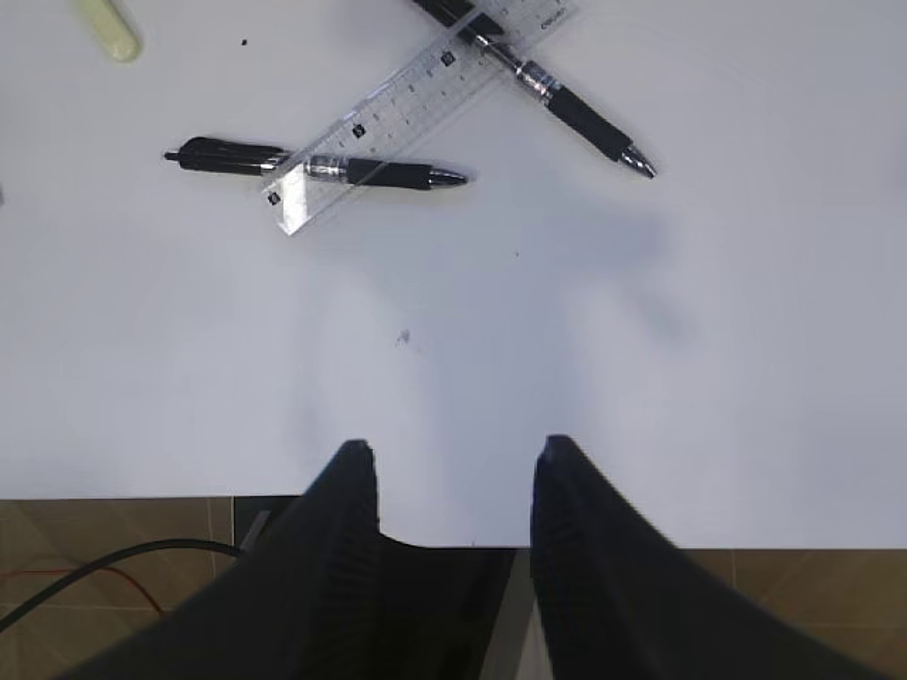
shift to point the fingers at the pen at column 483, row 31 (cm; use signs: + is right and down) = [1.9, -6.0]
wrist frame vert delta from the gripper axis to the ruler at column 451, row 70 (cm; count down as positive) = -4.5
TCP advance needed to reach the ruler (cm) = 21.7
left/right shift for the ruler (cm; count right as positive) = 0.5
